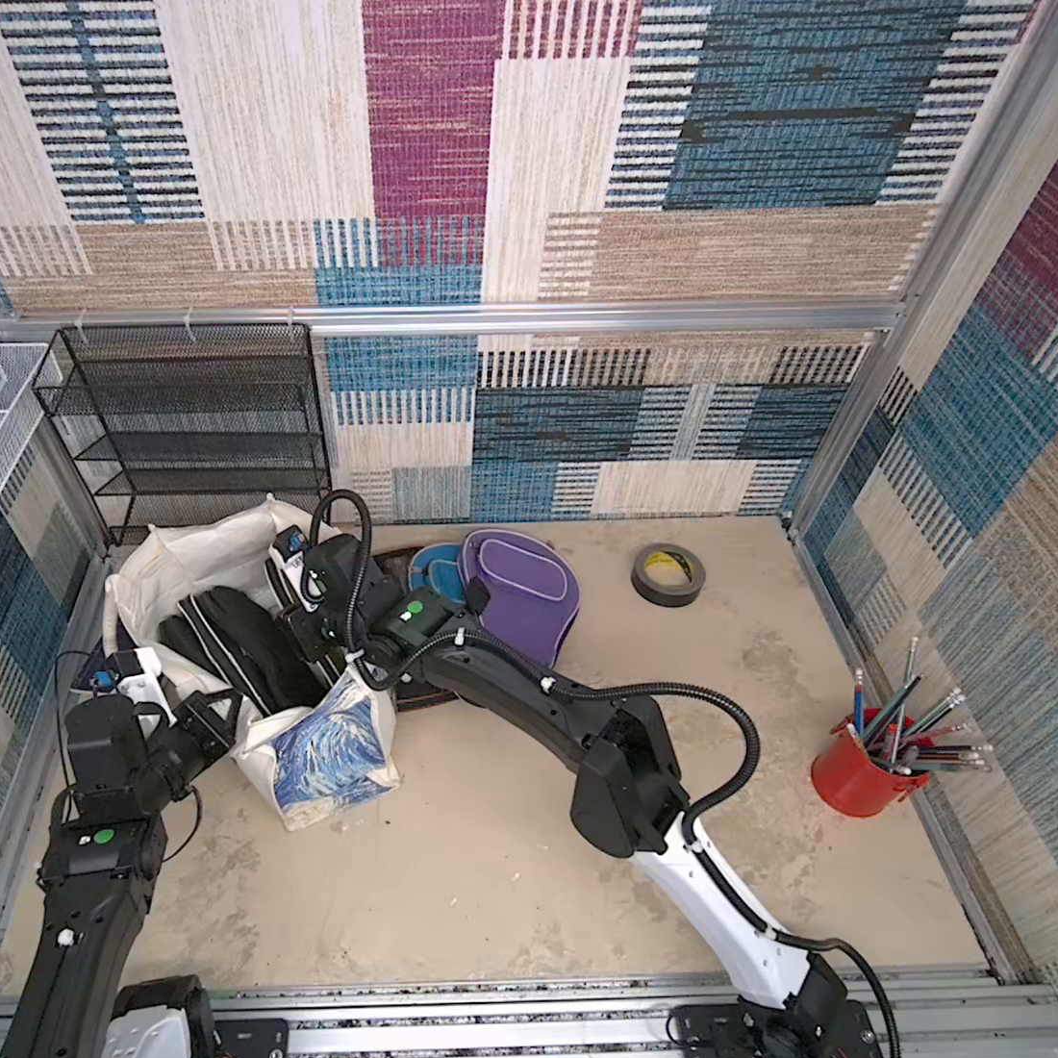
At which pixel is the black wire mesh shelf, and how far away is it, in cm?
(154, 419), 110.0 cm
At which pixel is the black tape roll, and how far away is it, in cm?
(663, 575), 115.5 cm
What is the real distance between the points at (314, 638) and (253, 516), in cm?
17.9
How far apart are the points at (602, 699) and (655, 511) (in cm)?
72.3
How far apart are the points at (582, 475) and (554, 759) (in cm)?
67.5
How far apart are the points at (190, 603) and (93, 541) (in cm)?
41.2
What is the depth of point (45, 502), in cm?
112.1
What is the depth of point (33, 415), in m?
0.87
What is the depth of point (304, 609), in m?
0.82
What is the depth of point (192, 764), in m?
0.70
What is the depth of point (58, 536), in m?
1.15
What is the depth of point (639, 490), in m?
1.23
